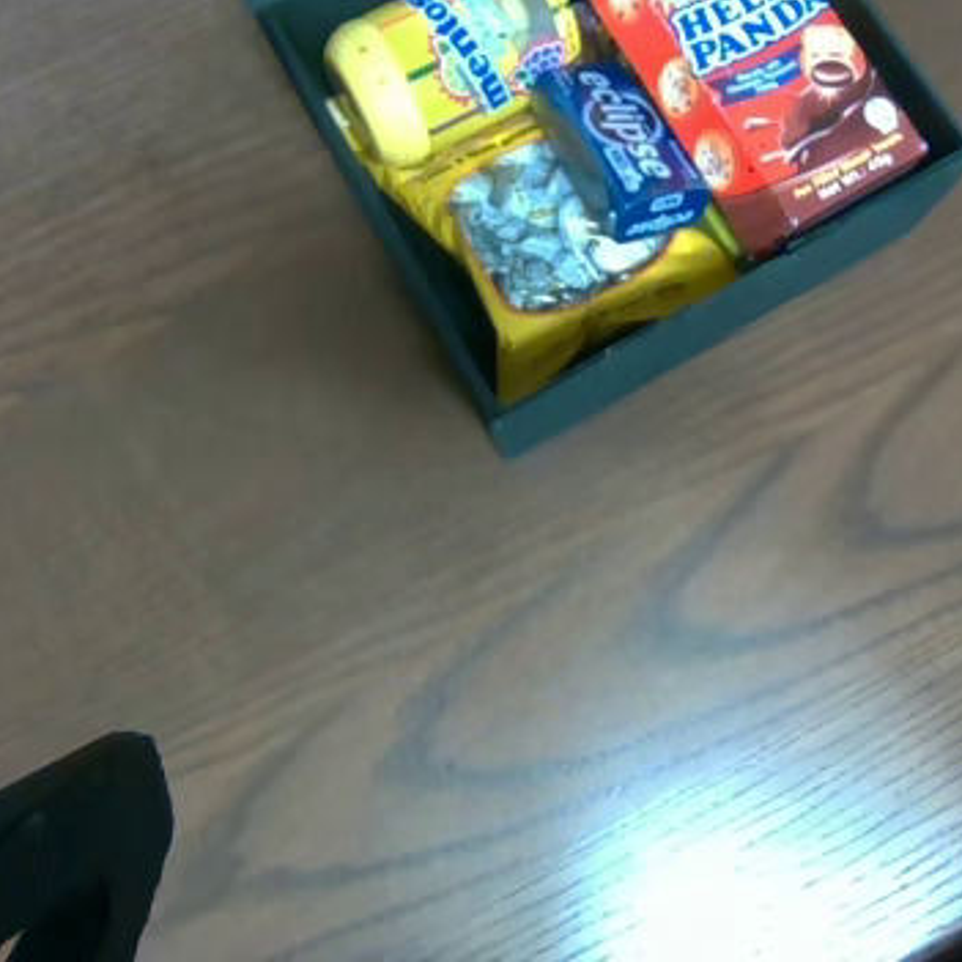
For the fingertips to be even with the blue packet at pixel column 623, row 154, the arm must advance 27.9 centimetres.
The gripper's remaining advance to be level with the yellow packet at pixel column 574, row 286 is 26.9 centimetres.
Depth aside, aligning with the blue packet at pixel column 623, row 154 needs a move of 2.1 centimetres right and 3.2 centimetres up.
